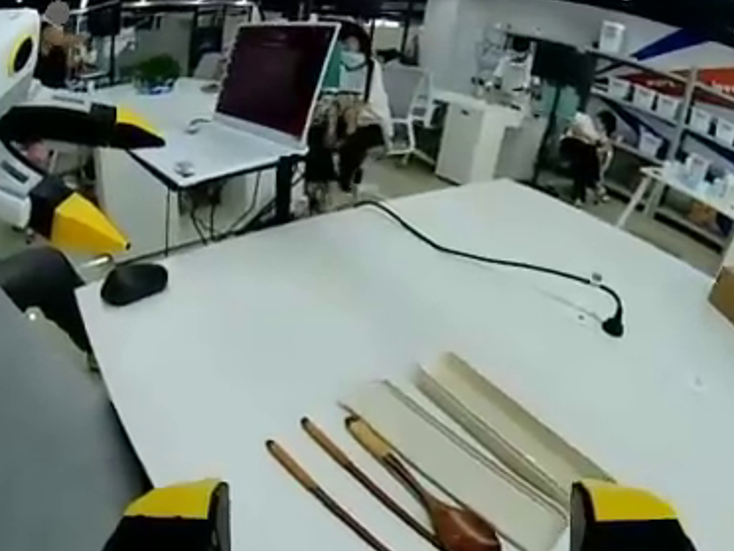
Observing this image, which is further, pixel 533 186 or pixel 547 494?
pixel 533 186

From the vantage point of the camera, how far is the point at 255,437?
0.344 m

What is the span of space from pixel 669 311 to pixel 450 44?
6182 millimetres

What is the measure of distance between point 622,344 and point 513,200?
623 mm

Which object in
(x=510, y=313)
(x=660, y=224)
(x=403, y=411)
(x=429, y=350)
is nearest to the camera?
(x=403, y=411)

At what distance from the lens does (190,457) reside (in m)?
0.313

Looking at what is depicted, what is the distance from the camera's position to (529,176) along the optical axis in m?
4.132

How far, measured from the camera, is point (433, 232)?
0.801 m

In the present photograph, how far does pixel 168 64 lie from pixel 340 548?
10.769 feet

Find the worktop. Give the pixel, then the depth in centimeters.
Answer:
[330,314], 52.1 centimeters

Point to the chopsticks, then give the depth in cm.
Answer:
[364, 534], 27.3 cm

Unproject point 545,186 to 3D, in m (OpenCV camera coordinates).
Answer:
(1.796, -0.925, 3.913)

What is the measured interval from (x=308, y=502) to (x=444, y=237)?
0.579 metres

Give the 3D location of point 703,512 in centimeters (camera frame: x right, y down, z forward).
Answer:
(35.4, 24.5, 28.0)

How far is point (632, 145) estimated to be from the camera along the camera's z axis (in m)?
4.469

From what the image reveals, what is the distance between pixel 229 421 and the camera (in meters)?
0.355

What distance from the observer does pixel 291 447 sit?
1.116ft

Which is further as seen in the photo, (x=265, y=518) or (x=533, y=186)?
(x=533, y=186)

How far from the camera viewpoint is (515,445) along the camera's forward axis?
352 mm
